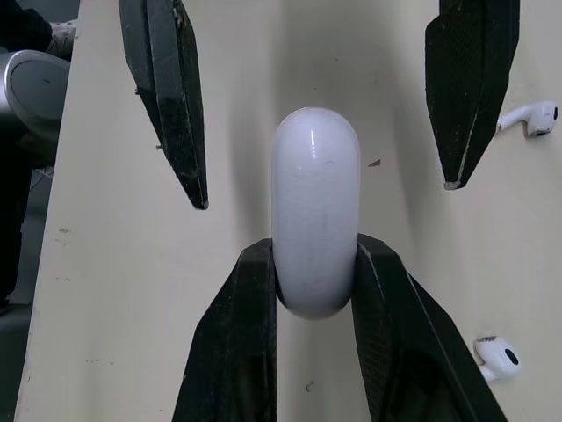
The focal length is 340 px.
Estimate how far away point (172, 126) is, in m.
0.084
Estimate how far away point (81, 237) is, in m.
0.171
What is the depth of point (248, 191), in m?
0.173
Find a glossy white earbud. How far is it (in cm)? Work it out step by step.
Location: (539, 114)
Opposite edges: (524, 105), (532, 135)
Apparent size = sqrt((532 - 524)^2 + (135 - 105)^2) = 31 px
Physical size: about 1.7 cm
Distance = focal length * physical size / apparent size = 340 * 1.7 / 31 = 18.6 cm
